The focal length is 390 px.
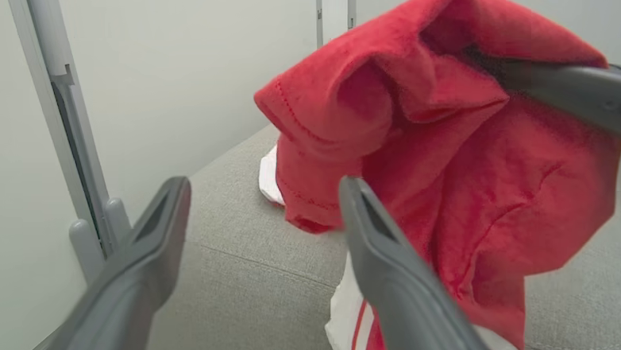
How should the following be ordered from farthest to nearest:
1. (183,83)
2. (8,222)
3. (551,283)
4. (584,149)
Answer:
(183,83)
(8,222)
(551,283)
(584,149)

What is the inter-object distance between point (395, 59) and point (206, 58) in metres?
0.860

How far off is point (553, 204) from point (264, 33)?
106.7 centimetres

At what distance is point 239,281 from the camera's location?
0.400m

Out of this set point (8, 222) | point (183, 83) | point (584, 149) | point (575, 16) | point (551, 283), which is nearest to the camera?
point (584, 149)

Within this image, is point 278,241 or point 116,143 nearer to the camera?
point 278,241

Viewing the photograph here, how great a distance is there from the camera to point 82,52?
0.610 metres

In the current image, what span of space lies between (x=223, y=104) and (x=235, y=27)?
0.203m

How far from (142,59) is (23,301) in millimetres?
472

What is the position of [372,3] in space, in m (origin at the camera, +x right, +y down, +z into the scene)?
(0.191, -0.527, 1.189)

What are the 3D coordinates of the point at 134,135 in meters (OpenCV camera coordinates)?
(-0.349, -0.078, 0.744)

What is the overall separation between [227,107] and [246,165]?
0.517 meters

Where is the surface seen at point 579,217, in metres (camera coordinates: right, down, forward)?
(0.115, 0.018, 0.175)

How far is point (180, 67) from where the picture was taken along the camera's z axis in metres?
0.829

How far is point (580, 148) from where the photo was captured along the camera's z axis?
0.174 metres

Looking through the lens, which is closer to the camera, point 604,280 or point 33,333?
point 604,280

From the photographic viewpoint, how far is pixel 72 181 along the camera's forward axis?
24.91 inches

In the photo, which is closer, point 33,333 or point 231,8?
point 33,333

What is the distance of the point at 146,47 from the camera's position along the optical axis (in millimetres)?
731

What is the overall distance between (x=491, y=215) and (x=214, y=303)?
317mm

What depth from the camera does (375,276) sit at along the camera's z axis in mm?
77

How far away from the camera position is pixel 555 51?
0.163 meters

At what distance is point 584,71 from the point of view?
0.537 feet
